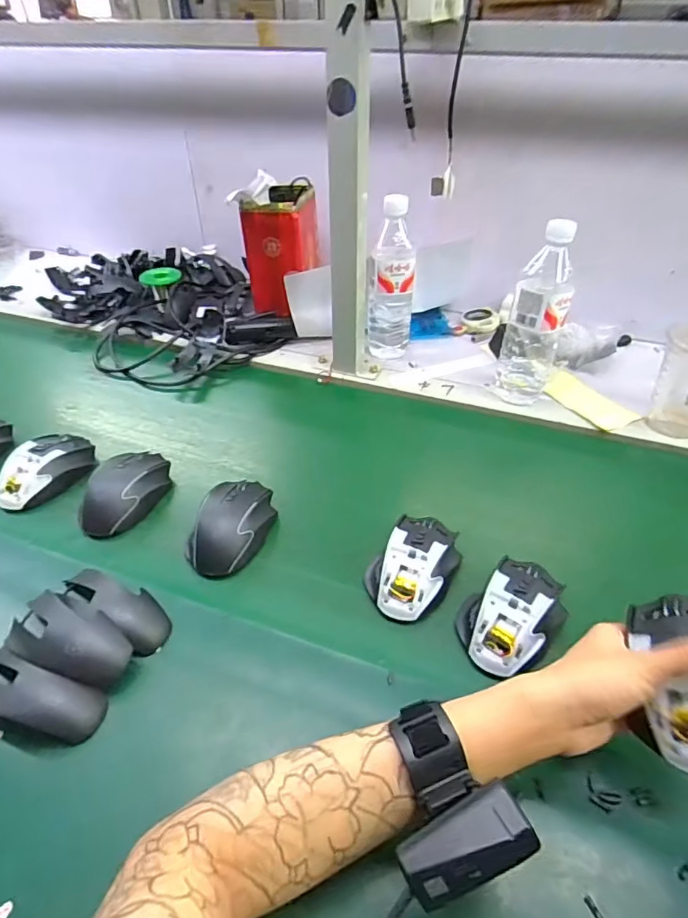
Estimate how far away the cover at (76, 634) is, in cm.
42.0
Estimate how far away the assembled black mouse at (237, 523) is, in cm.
53.2
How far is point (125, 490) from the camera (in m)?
0.548
